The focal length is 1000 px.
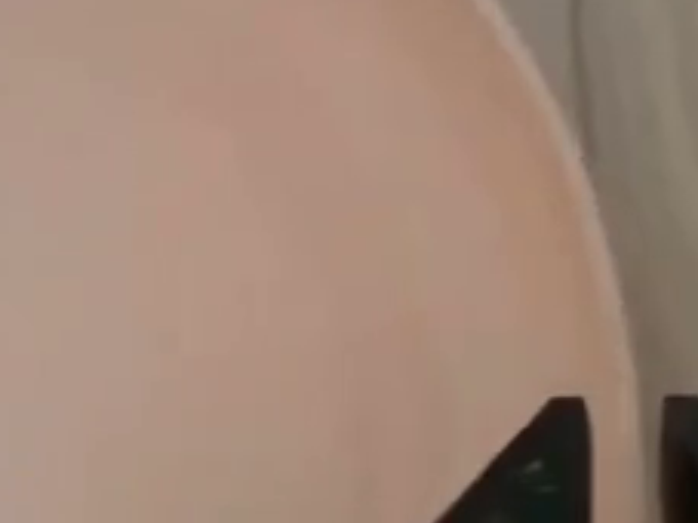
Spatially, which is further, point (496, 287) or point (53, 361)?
point (53, 361)

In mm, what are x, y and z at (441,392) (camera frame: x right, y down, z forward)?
(14, 19, 145)

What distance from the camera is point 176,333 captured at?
0.531 ft

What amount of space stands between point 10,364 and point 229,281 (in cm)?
3.7

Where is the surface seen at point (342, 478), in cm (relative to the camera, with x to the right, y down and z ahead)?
(0.0, 3.2, 14.9)

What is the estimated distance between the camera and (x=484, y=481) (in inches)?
3.18

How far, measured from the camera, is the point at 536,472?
0.08 m

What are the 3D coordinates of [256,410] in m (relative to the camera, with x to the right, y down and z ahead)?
(-0.013, 0.023, 0.155)

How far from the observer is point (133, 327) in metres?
0.16

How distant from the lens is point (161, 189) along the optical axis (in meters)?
0.17

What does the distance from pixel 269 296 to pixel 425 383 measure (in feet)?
0.10

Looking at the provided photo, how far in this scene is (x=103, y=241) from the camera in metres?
0.17

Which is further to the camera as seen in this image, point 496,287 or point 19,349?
point 19,349

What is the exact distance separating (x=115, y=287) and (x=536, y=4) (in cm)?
8.4

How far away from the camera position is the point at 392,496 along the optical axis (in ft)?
0.48

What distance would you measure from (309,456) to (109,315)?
4.0 cm

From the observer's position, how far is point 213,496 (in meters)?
0.15

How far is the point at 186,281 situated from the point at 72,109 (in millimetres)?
36

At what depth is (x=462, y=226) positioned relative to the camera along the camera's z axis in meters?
0.15
